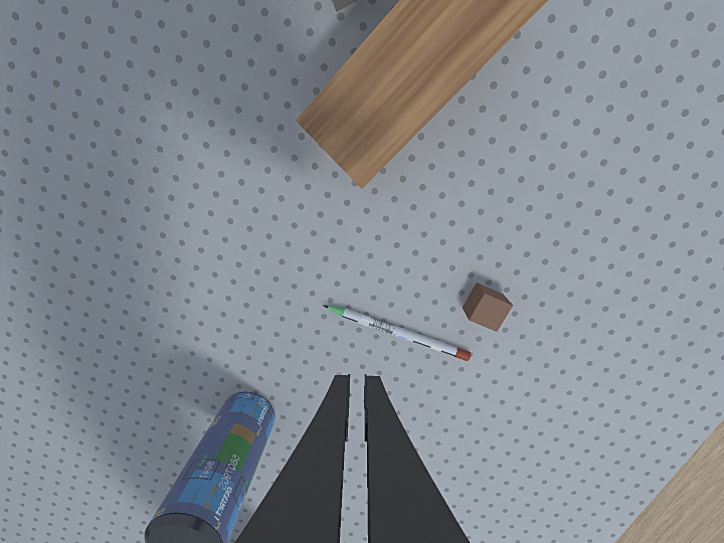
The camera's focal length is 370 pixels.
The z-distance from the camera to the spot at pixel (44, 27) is 26.8 cm.
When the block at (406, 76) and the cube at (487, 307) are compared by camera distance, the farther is the cube.
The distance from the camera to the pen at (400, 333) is 32.1 cm.
